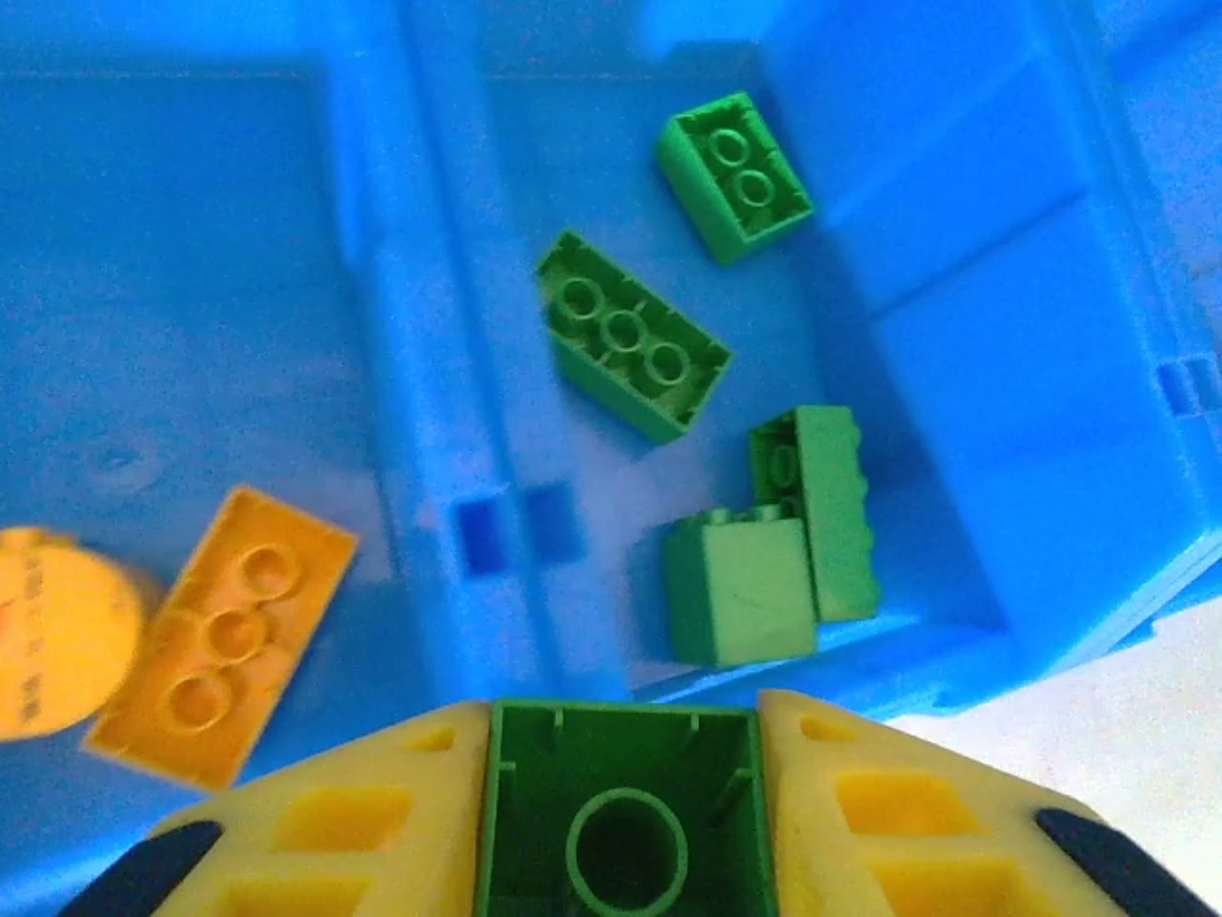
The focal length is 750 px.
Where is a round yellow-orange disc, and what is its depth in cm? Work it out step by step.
Pixel: (54, 633)
Endpoints: (74, 541), (74, 725)
Size in the image = 725 - 541 = 184 px
Physical size: about 3.8 cm
Distance = focal length * physical size / size in the image = 750 * 3.8 / 184 = 15.5 cm
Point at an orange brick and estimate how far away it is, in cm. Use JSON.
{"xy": [224, 635], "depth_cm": 17.2}
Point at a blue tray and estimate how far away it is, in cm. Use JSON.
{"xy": [440, 344], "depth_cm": 11.3}
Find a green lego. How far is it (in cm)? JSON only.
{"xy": [621, 822], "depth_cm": 8.7}
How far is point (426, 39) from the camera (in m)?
0.123
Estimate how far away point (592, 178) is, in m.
0.251
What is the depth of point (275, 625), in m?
0.176
